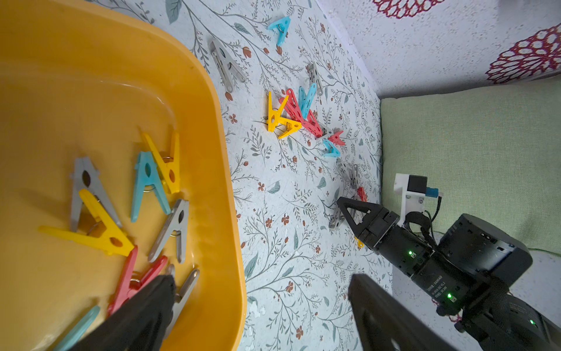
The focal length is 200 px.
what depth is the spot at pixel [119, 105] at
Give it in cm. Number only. 16.4
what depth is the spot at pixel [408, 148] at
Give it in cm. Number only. 56.9
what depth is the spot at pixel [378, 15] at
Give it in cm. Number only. 46.0
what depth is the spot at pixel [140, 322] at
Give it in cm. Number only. 6.8
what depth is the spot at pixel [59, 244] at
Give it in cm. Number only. 13.5
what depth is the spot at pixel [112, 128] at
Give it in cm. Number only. 15.9
